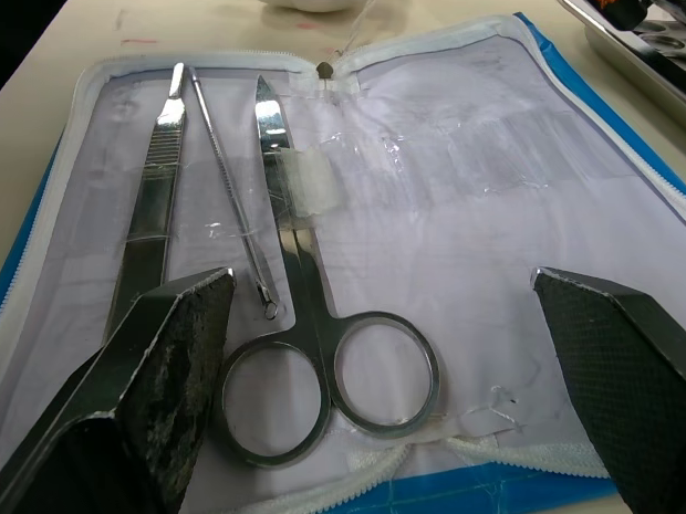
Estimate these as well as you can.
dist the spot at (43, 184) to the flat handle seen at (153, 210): 3.4cm
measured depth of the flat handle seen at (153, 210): 11.5cm
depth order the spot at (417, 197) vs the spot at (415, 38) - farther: the spot at (415, 38)
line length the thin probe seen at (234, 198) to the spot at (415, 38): 11.1cm
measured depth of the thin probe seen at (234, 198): 12.0cm
